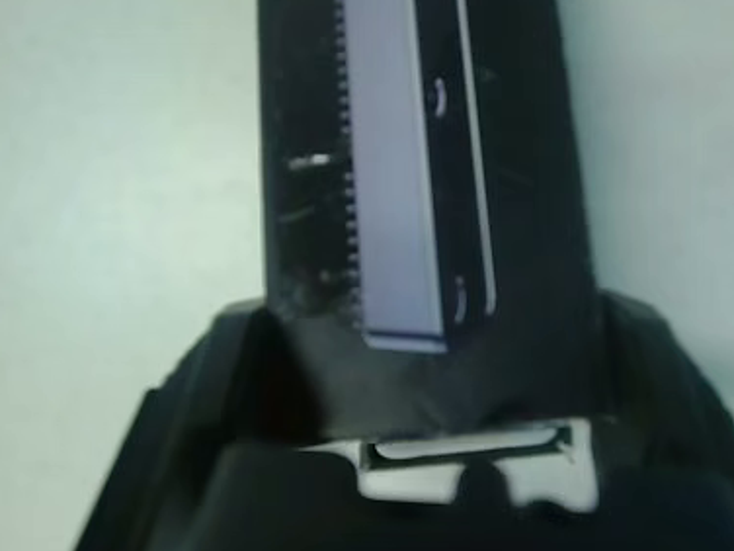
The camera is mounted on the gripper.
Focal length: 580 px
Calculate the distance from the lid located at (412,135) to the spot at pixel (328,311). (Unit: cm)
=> About 3.4 cm
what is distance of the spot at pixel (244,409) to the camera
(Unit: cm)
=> About 9.0 cm
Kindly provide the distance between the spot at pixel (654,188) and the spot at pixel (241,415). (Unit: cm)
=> About 11.3 cm
